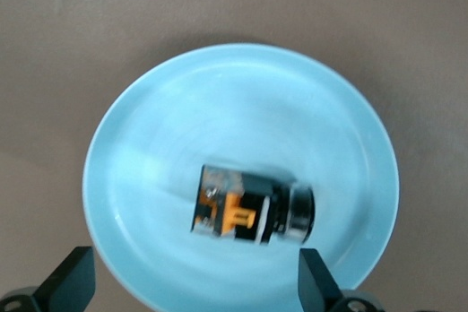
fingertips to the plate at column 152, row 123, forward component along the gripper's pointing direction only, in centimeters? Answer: 5 cm.
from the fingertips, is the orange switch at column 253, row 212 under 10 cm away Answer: Yep.
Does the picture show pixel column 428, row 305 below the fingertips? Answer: Yep.
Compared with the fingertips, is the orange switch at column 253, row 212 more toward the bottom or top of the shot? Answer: Top.
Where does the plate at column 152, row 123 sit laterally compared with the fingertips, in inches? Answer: Left by 1 in.
